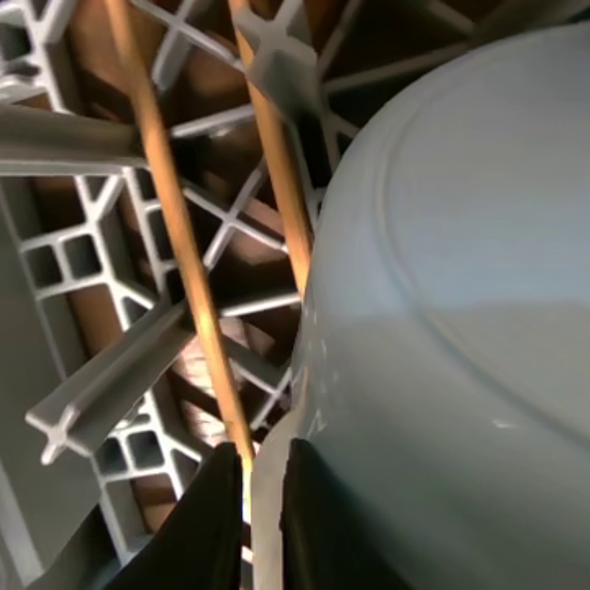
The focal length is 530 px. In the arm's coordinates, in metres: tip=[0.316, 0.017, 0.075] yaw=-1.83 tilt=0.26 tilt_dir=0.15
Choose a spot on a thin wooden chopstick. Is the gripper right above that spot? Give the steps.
Thin wooden chopstick: at (269, 120)
Where the gripper would land: (285, 355)
Gap right in the image ≈ -0.004 m
Gap up in the image ≈ 0.068 m
Image right, in the arm's axes = (cos(yaw), sin(yaw)) = (cos(-1.83), sin(-1.83)) = (-0.256, -0.967)
Image up, in the arm's axes = (-sin(yaw), cos(yaw)) = (0.967, -0.256)
Move = gap right · image right + gap up · image up = -0.004 · (-0.256, -0.967) + 0.068 · (0.967, -0.256) = (0.067, -0.014) m
New position = tip + move = (0.316, 0.017) + (0.067, -0.014) = (0.383, 0.003) m
Length of the move = √(0.067² + (-0.014)²) = 0.068 m
Lined up (within 0.02 m)? 0.068 ≥ 0.02, so no
